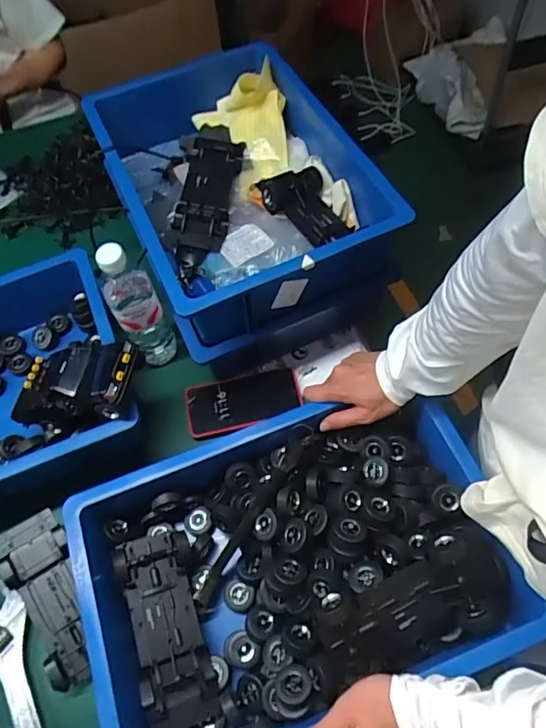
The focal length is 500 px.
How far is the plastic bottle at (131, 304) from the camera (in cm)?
67.9
